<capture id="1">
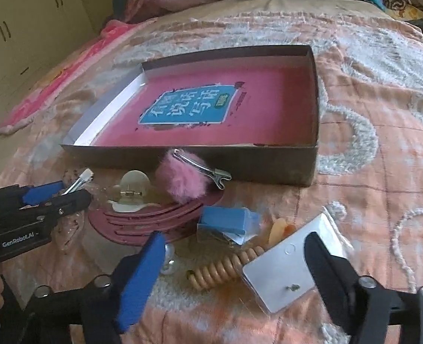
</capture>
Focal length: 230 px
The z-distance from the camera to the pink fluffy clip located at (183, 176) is 15.7 cm.
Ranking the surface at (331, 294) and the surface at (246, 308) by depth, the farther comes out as the surface at (246, 308).
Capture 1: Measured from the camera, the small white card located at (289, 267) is 12.5 cm away.
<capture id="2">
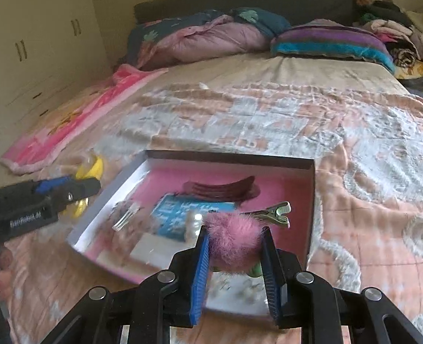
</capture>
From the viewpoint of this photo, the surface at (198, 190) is 33.5 cm away.
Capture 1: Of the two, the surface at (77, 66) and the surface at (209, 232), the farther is the surface at (77, 66).
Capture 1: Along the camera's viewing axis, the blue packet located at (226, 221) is 13.5 cm out.
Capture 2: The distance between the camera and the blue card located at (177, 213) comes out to 31.9 cm.
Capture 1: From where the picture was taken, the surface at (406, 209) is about 13.1 cm away.
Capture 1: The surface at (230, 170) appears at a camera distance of 18.5 cm.
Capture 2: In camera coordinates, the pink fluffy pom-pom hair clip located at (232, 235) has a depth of 11.7 cm.
